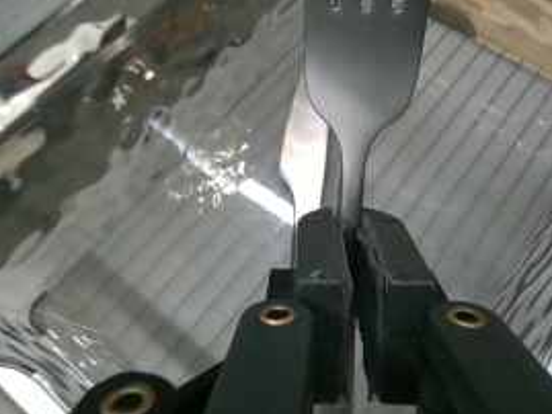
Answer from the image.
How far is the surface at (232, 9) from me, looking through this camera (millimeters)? The surface at (232, 9) sits about 181 millimeters away.
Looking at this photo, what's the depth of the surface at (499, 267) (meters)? The surface at (499, 267) sits about 0.183 meters away.
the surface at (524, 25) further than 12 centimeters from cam Yep
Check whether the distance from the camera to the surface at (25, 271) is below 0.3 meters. Yep
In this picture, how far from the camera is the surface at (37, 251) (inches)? Somewhere near 6.9 inches.
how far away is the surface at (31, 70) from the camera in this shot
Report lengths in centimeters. Depth: 14.7 centimeters.
